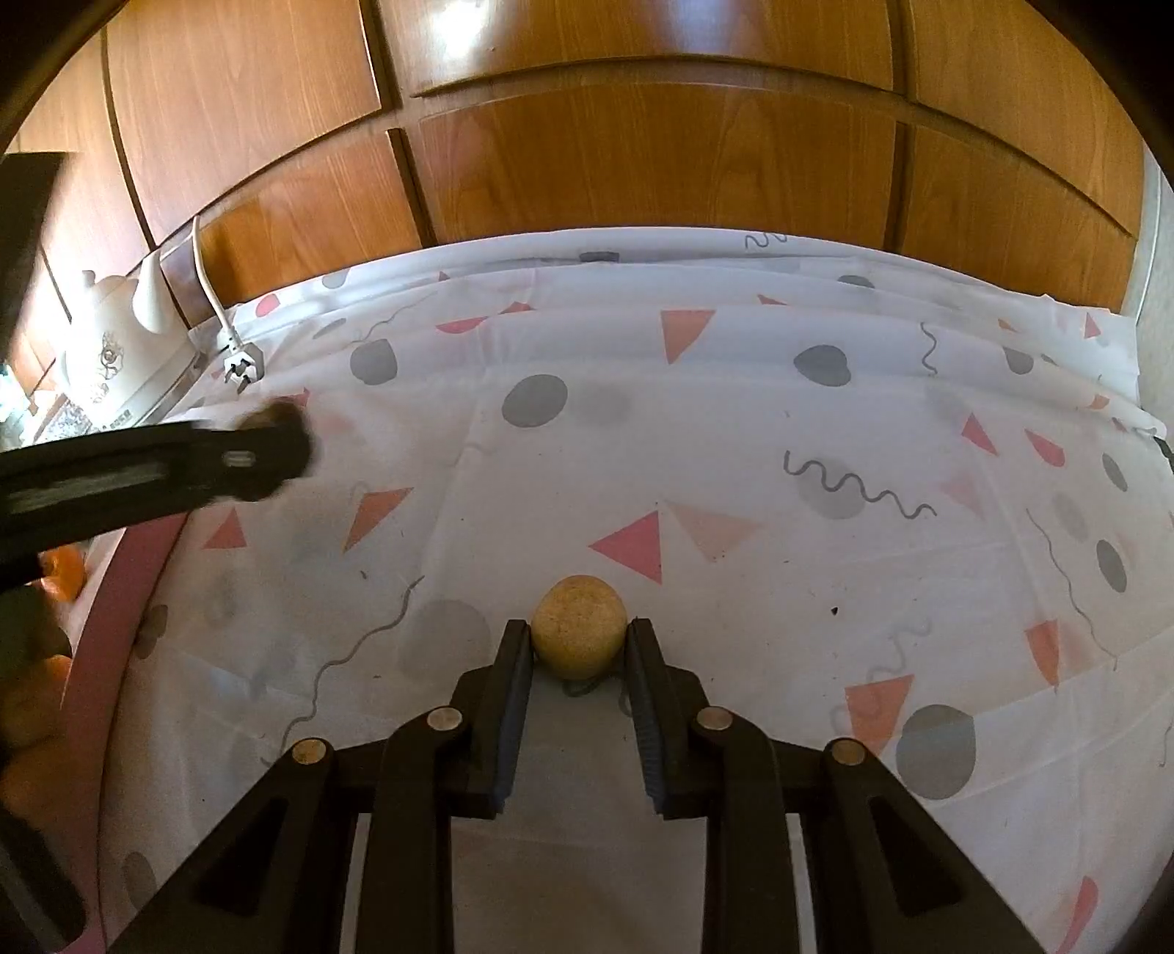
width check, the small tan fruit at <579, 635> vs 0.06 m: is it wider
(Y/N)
N
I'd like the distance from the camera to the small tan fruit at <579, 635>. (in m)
0.109 m
